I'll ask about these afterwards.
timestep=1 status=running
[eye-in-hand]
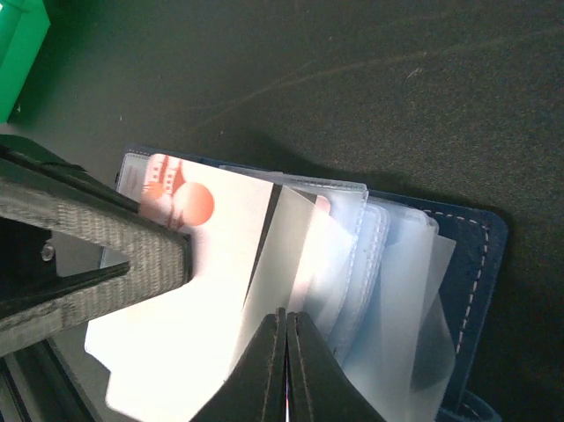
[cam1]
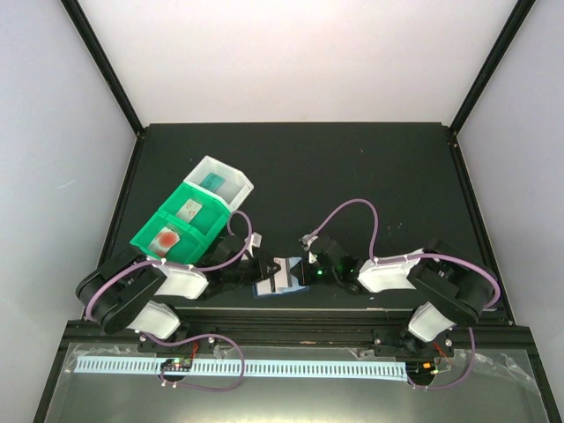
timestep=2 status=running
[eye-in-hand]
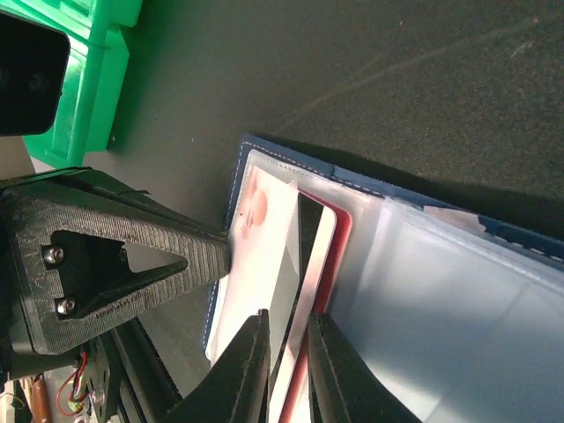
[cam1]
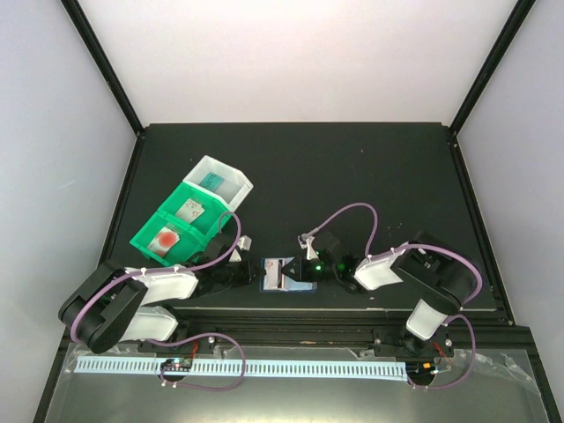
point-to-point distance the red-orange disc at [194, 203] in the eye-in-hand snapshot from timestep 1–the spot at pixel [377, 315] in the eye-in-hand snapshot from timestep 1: 6.0 cm
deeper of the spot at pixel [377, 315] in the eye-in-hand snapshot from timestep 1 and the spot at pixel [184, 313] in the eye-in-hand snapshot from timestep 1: the spot at pixel [184, 313] in the eye-in-hand snapshot from timestep 1
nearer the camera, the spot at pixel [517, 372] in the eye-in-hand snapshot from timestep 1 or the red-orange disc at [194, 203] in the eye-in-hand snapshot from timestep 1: the spot at pixel [517, 372] in the eye-in-hand snapshot from timestep 1
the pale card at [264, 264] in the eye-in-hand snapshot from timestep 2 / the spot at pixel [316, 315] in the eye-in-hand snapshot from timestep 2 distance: 3.5 cm
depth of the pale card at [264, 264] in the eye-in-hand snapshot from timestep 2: 12.0 cm
